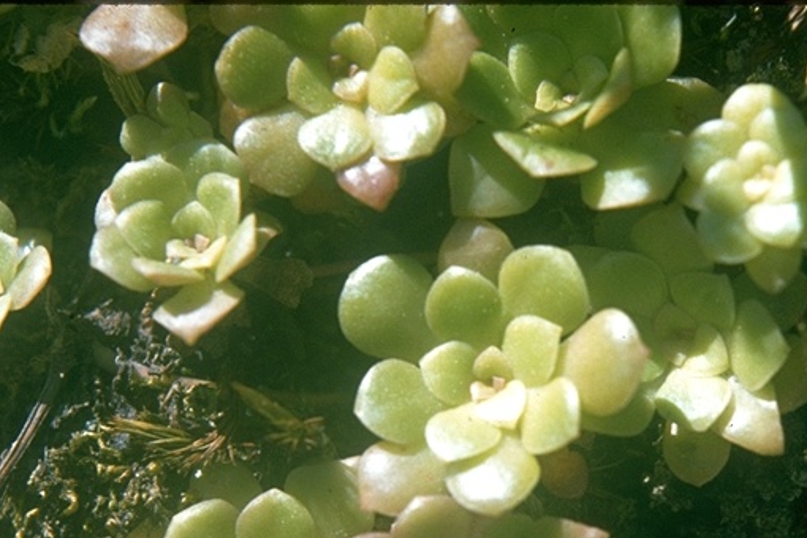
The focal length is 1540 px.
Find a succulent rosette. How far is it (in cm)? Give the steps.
Location: (481, 369)
Opposite edges: (361, 461), (617, 309)
Size in the image = sqrt((617 - 361)**2 + (461 - 309)**2) = 298 px
Actual size ~ 5.3 cm
Distance from the camera = focal length * actual size / size in the image = 1540 * 5.3 / 298 = 27.4 cm
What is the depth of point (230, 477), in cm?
28.9
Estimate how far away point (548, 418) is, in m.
0.264
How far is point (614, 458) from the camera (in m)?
0.299
